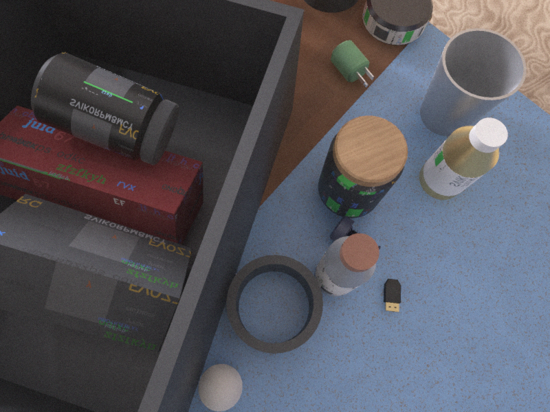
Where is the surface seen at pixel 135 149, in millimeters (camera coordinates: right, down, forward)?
(-127, -51, 392)

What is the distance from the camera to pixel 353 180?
399mm

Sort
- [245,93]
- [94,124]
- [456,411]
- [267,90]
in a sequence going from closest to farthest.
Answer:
[267,90]
[94,124]
[456,411]
[245,93]

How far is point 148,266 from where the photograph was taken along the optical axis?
38.7 centimetres

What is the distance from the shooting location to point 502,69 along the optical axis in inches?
18.62

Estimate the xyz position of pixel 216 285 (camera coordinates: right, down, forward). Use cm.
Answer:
(-4.9, 6.7, 36.2)

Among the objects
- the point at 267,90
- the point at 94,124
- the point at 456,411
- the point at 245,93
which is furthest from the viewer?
the point at 245,93

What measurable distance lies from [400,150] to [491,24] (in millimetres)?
456

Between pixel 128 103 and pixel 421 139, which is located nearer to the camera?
pixel 128 103

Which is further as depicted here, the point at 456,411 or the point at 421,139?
the point at 421,139

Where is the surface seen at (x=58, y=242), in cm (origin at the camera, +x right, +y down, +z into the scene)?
(-18.3, 3.1, 36.6)

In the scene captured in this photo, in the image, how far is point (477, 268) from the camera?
1.590 feet

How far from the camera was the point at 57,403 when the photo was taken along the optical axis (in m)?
0.415

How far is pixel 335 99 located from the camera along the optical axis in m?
0.546

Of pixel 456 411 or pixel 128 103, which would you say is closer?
pixel 128 103

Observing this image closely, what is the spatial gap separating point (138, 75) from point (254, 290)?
306mm

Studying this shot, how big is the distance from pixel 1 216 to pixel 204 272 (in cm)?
19.5

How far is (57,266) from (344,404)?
0.304 m

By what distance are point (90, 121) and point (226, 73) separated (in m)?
0.171

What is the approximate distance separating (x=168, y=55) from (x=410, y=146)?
30.5cm

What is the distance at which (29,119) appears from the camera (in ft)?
1.470

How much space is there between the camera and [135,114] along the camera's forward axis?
0.380 meters

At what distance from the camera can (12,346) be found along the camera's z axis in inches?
17.56
